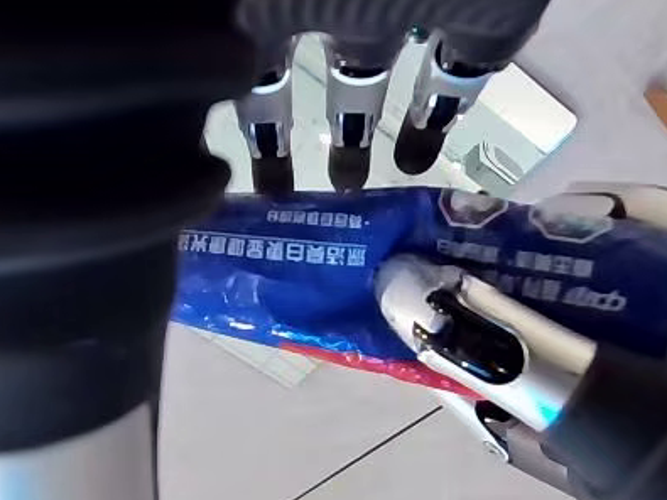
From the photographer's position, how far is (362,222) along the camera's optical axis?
0.133 meters

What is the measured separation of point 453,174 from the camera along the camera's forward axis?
0.613 metres

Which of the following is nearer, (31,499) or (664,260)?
(31,499)

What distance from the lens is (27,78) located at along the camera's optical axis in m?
0.047

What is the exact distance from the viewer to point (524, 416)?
98 mm

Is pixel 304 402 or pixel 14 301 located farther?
pixel 304 402

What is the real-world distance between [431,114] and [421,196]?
0.049m

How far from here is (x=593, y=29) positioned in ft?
1.726

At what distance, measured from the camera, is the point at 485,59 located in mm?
103

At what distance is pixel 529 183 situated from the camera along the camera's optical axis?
2.013ft

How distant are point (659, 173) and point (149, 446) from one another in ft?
2.106

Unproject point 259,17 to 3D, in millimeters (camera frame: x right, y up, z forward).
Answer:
(-10, 30, 71)

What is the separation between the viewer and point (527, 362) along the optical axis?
9.6 centimetres

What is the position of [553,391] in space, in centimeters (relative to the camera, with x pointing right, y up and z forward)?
(4.0, -2.6, 9.5)

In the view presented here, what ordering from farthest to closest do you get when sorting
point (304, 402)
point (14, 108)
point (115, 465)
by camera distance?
point (304, 402)
point (115, 465)
point (14, 108)

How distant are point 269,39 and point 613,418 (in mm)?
83

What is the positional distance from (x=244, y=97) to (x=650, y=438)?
0.085m

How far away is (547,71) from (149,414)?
0.567 meters

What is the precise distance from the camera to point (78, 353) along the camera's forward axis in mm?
57

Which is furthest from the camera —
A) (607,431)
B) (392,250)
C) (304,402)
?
(304,402)

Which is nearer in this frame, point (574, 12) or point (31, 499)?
point (31, 499)

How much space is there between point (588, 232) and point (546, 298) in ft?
0.055

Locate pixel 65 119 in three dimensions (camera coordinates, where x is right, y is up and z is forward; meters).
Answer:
(-0.026, 0.013, 0.050)
